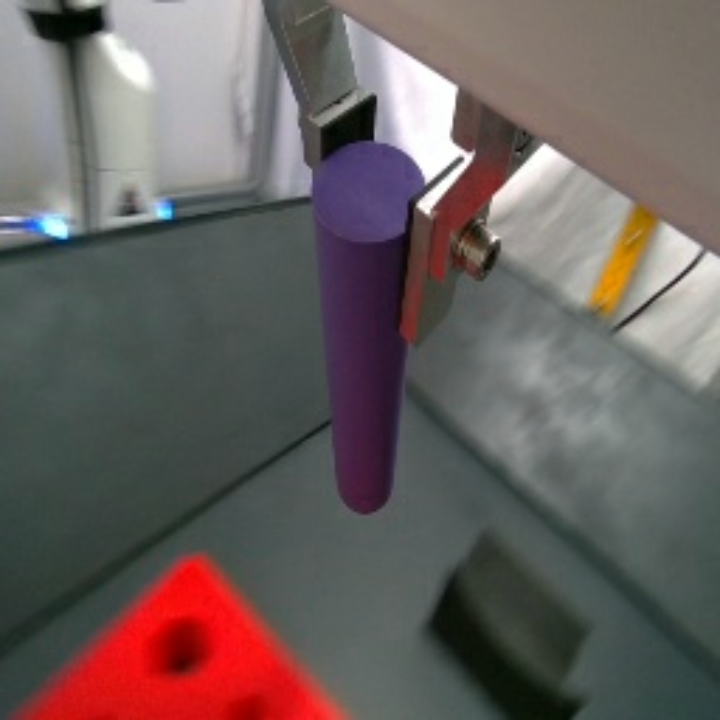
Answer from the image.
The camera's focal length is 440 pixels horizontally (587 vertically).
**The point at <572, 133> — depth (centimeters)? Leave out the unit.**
6.2

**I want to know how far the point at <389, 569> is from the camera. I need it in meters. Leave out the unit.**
0.450

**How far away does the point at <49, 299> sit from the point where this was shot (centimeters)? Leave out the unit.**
36.0

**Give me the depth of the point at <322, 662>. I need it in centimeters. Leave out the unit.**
37.4

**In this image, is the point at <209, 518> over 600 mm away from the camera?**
No.

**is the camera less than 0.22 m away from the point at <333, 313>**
Yes.

